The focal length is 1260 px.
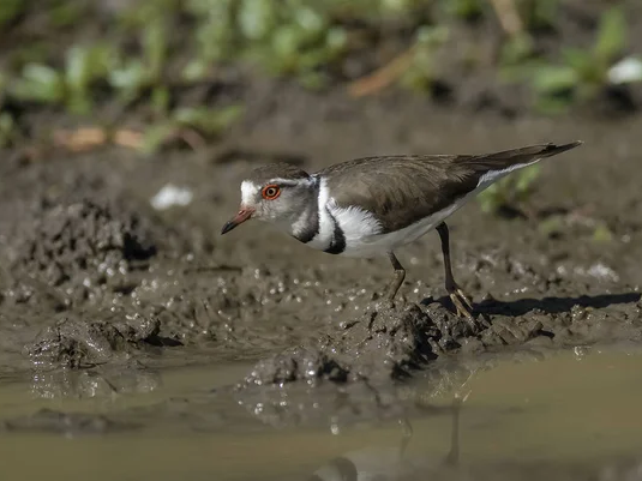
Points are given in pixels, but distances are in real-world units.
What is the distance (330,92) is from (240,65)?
103cm

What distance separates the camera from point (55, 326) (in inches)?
317

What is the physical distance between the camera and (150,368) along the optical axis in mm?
7849

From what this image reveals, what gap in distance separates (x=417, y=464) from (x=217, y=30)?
7.60m

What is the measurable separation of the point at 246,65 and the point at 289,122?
1.02 m

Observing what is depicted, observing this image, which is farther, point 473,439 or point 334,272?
point 334,272

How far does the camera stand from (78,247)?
9416 millimetres

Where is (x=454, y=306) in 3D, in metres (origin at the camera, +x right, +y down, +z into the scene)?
(0.88, 0.44, 8.37)

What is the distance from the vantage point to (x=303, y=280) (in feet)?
30.2

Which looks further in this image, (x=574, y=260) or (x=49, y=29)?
(x=49, y=29)

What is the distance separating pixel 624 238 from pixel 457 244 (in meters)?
1.29

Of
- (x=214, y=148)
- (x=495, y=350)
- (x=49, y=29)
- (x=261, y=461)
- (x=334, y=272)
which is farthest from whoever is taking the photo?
(x=49, y=29)

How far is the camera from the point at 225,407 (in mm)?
6999

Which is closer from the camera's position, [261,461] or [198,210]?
[261,461]

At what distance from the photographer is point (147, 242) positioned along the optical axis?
9.66m

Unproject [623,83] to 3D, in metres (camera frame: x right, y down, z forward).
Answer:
(2.87, -1.49, 11.97)

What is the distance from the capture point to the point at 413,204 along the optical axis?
796 cm

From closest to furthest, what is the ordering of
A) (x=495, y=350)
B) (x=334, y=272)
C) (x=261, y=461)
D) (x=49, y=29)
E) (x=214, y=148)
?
(x=261, y=461), (x=495, y=350), (x=334, y=272), (x=214, y=148), (x=49, y=29)

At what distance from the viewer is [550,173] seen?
36.1 feet

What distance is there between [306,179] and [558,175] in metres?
3.58

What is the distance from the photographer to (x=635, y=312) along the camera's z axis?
8.32 meters

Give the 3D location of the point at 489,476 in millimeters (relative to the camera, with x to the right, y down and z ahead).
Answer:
(760, 1069, 5711)

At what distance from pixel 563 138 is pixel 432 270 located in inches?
112
